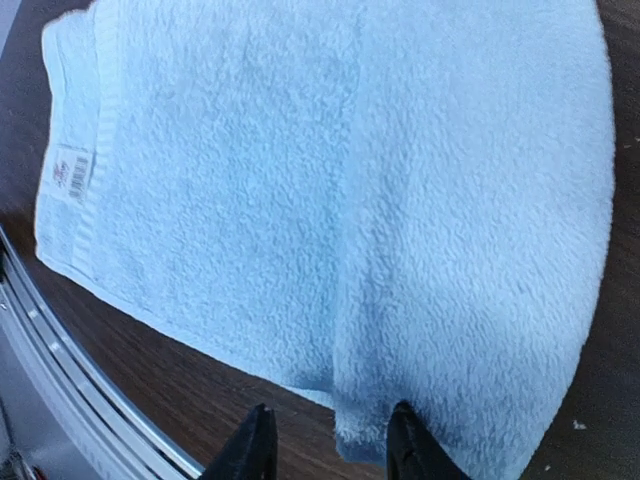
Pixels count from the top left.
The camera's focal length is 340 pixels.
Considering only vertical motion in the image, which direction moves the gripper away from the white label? down
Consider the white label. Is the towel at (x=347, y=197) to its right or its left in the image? right
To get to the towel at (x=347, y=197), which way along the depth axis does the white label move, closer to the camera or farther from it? closer
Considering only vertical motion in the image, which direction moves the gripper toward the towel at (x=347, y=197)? up
